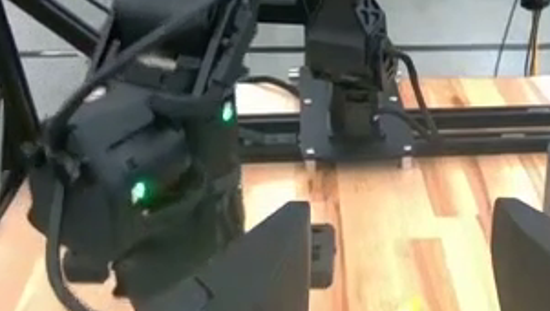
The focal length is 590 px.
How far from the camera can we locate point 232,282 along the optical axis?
73mm

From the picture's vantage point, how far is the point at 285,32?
0.991 m

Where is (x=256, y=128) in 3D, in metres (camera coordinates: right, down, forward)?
(-0.019, -0.032, 0.699)

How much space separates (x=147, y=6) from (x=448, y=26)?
8.931 ft

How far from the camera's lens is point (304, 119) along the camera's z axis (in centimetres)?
69.1

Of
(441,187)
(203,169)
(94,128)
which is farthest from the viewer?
(441,187)

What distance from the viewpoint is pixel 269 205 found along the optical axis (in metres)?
0.610

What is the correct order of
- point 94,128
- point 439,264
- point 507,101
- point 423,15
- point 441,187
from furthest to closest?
point 423,15 > point 507,101 > point 441,187 > point 439,264 > point 94,128

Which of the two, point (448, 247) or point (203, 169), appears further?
point (448, 247)

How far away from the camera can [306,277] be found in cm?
9.5

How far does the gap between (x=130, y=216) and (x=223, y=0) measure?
0.126 metres

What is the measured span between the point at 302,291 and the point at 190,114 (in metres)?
0.249

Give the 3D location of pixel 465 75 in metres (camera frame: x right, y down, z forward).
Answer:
(0.812, -0.338, 2.430)

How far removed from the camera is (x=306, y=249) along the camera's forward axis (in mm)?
93

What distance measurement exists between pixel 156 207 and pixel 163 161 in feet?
0.088

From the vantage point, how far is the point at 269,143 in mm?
662

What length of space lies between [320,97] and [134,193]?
1.468ft

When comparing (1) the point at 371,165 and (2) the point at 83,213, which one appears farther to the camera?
(1) the point at 371,165

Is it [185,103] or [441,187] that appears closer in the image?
[185,103]

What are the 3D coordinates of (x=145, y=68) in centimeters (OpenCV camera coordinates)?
(-7.1, -4.9, 34.0)

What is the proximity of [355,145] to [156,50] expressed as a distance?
1.138 feet

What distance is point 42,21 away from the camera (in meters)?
0.584

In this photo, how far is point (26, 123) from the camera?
0.648 m
